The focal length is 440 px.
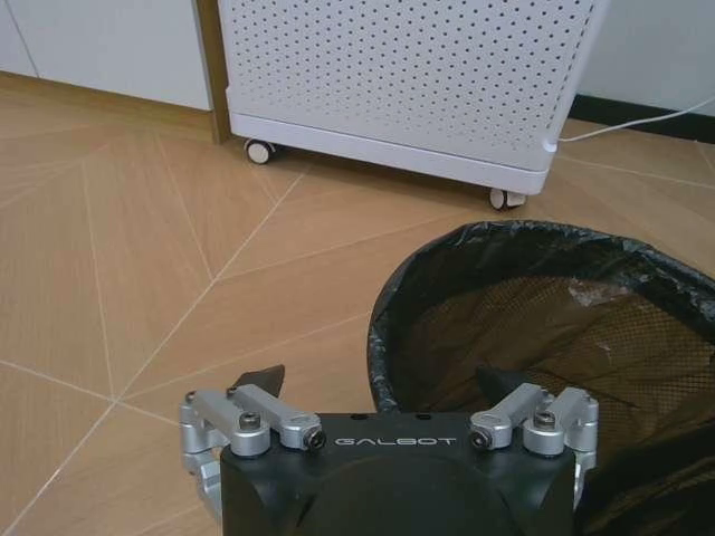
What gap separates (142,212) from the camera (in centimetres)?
72.0

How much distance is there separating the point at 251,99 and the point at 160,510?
2.079 ft

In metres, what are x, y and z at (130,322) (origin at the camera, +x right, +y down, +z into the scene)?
(-0.290, 0.061, 0.553)

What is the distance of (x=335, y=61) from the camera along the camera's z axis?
674 mm

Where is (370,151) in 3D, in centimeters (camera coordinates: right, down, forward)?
(1.8, -21.1, 75.3)

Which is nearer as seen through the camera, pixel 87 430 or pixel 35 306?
pixel 87 430

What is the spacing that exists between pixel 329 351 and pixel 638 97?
1.008 metres

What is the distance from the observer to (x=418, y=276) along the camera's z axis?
0.273m

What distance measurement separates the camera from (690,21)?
0.927m

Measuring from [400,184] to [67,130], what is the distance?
2.296 feet

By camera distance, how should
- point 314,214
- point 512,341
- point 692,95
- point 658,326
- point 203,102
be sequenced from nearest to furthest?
point 658,326
point 512,341
point 314,214
point 203,102
point 692,95

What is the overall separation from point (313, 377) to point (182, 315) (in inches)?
7.68

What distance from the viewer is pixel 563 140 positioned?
101.9 centimetres

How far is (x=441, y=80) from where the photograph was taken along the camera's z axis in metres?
0.646

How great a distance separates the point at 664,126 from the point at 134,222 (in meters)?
1.187

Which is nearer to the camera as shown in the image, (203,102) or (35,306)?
(35,306)

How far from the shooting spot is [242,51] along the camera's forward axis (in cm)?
70.9

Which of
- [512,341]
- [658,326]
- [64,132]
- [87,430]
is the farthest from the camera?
[64,132]

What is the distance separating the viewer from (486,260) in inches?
11.94

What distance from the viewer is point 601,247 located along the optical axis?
0.293m

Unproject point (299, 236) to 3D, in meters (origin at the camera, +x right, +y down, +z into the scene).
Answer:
(-0.095, -0.061, 0.702)

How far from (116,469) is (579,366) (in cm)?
42.4

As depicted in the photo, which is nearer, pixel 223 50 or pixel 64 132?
pixel 223 50
